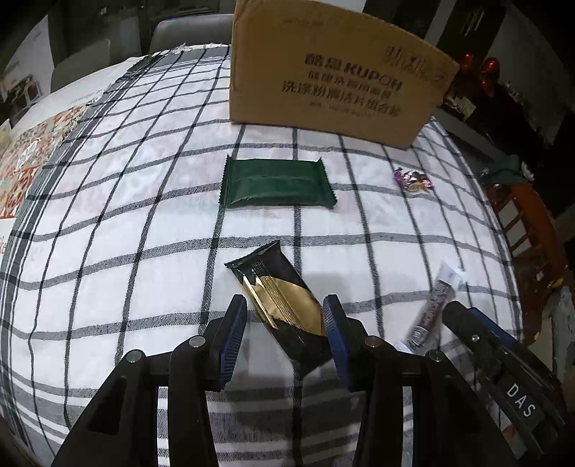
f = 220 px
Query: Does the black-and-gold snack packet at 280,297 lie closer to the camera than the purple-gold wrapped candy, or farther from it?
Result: closer
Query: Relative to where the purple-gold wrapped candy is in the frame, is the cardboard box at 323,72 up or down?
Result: up
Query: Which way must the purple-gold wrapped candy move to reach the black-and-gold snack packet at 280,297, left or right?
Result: left
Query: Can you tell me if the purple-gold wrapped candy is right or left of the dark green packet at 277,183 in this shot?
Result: right
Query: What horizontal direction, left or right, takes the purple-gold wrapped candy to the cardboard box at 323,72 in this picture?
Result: left
